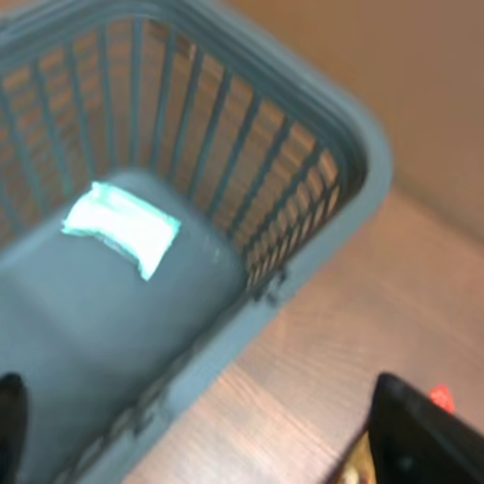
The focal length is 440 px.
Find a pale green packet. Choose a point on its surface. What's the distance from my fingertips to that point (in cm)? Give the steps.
Where the fingertips would meet: pixel (186, 397), depth ≈ 9.5 cm
Pale green packet: pixel (110, 215), depth ≈ 51.4 cm
Forward = object depth − fingertip depth = 51.4 − 9.5 = 41.9 cm
Right of the fingertips ≈ -9.3 cm
Down from the fingertips ≈ -6.6 cm
Distance = √(forward² + right² + down²) = √(41.9² + (-9.3)² + (-6.6)²) = 43.4 cm
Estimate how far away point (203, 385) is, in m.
0.232
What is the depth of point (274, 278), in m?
0.263
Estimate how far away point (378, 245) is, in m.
0.618
